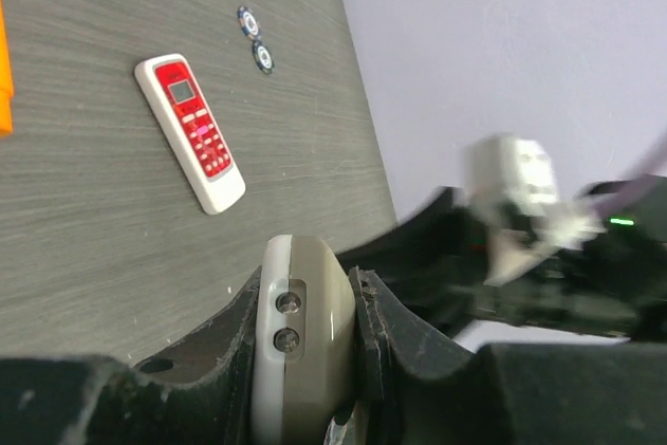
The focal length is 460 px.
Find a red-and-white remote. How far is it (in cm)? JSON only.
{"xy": [163, 73], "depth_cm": 35.9}
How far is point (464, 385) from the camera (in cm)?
4.2
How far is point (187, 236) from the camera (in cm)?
36.7
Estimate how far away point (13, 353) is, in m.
0.236
